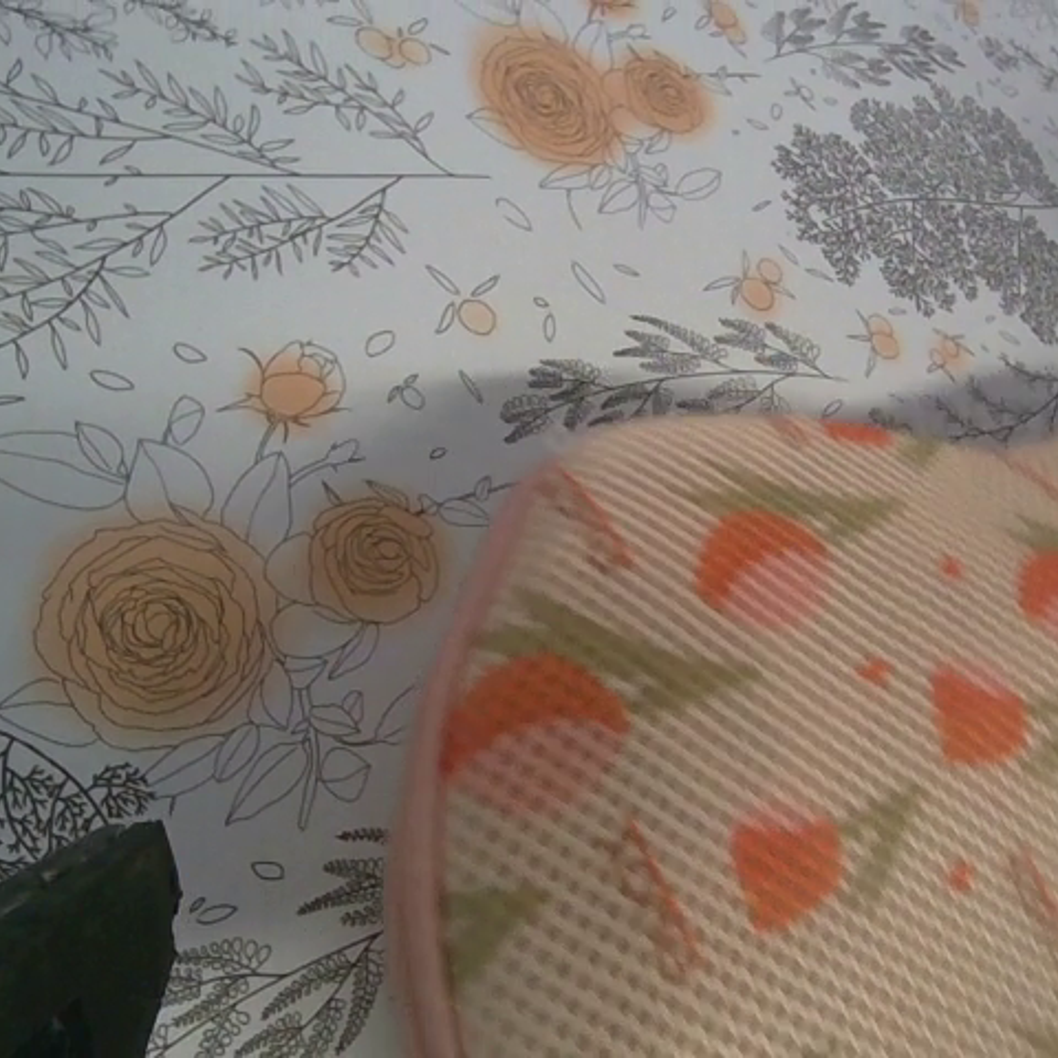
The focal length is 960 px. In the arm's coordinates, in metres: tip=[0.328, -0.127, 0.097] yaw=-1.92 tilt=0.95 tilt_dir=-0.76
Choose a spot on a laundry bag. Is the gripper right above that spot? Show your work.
Laundry bag: at (940, 728)
Spot straight below the gripper: (457, 890)
Error right in the picture ≈ 0.083 m
Error up in the picture ≈ 0.028 m
Picture right, in the arm's axes = (cos(yaw), sin(yaw)) = (cos(-1.92), sin(-1.92)) = (-0.342, -0.940)
Picture up, in the arm's axes = (-sin(yaw), cos(yaw)) = (0.940, -0.342)
Move = error right × picture right + error up × picture up = 0.083 × (-0.342, -0.940) + 0.028 × (0.940, -0.342) = (-0.002, -0.088) m
Target = tip + move = (0.328, -0.127) + (-0.002, -0.088) = (0.326, -0.215) m
Distance to move = √((-0.002)² + (-0.088)²) = 0.088 m
Lined up (within 0.02 m)? 0.088 ≥ 0.02, so no
